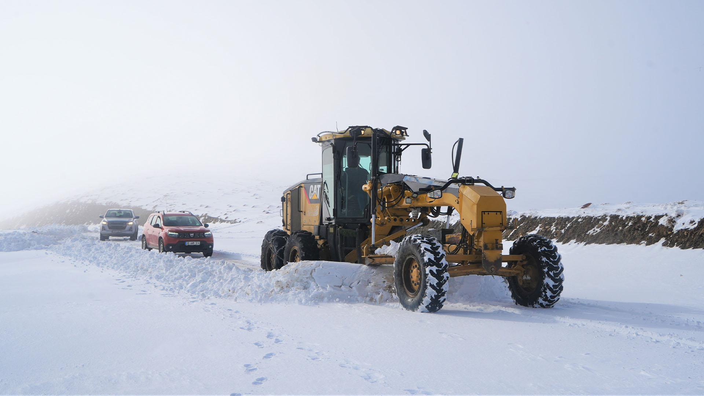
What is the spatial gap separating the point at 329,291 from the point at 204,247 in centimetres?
1001

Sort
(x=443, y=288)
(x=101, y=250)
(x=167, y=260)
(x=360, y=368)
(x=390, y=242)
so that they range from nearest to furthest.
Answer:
(x=360, y=368) < (x=443, y=288) < (x=390, y=242) < (x=167, y=260) < (x=101, y=250)

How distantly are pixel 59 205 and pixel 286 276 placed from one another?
74905 millimetres

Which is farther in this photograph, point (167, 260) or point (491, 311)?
point (167, 260)

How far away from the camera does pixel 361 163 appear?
9.12 m

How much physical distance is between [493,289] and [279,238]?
552 cm

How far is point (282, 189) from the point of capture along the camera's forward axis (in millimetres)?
59656

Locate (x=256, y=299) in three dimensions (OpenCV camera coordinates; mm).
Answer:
(-1492, 1589, 7078)

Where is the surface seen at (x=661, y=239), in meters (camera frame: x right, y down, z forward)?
(7.55, 1.02, 11.05)

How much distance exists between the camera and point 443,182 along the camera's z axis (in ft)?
23.1

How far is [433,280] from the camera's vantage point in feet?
19.4

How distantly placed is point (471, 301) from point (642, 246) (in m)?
6.71

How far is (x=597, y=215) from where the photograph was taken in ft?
45.6

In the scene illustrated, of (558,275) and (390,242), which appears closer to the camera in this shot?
(558,275)

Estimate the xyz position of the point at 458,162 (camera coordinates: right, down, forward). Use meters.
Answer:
(1.59, -0.52, 6.73)

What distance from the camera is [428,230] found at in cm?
802

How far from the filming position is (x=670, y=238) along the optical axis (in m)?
10.8

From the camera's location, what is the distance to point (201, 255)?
1772 cm

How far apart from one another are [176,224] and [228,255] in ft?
7.28

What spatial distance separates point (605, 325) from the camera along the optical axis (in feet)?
18.2

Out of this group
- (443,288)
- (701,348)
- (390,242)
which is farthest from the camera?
(390,242)

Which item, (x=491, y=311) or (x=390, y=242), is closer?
(x=491, y=311)

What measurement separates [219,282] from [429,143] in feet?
15.1
